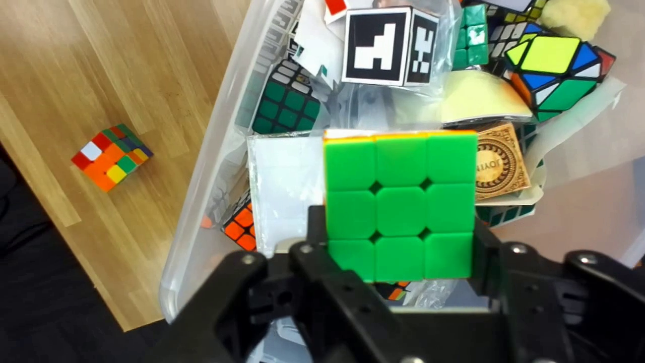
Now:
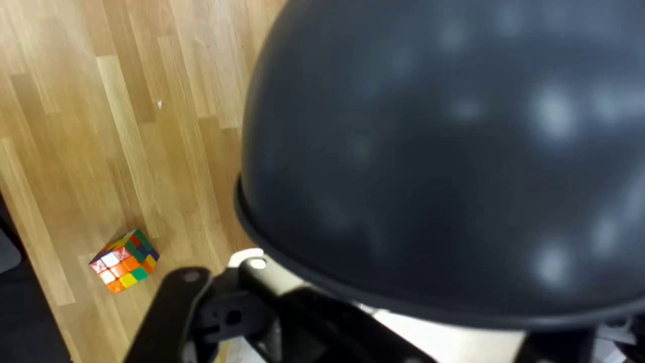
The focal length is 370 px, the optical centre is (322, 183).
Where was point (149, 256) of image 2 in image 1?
[138, 150]
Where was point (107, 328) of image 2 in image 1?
[120, 246]
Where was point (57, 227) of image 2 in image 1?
[40, 135]
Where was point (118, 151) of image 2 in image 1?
[78, 32]
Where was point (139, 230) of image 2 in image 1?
[123, 124]
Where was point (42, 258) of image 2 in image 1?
[35, 174]
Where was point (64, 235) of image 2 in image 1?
[50, 144]
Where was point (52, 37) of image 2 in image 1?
out of view
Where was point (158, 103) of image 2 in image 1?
out of view
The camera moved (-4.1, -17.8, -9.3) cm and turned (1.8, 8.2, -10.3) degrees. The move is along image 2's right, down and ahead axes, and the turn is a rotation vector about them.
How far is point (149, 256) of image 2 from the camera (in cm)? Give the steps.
In image 1: (138, 150)
Lens distortion: small
Corrected for the turn = (138, 150) rotated by (-1.8, -8.2, 10.3) degrees = (76, 119)
Shift in y = 119 - 256 = -137 px
Pixels from centre = 119 - 183 = -64 px
Depth = (focal length · move down - pixels from centre · move ahead) / shift = (370 · (-17.8) - (-64) · (-9.3)) / (-137) = (-6586 - 595.2) / (-137) = -7181.2 / (-137) = 52.4 cm
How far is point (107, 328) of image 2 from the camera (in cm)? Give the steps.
In image 1: (120, 246)
Lens distortion: small
Corrected for the turn = (120, 246) rotated by (-1.8, -8.2, 10.3) degrees = (34, 219)
Shift in y = 219 - 328 = -109 px
Pixels from centre = 219 - 183 = 36 px
Depth = (focal length · move down - pixels from centre · move ahead) / shift = (370 · (-17.8) - 36 · (-9.3)) / (-109) = (-6586 - (-334.8)) / (-109) = -6251.2 / (-109) = 57.4 cm
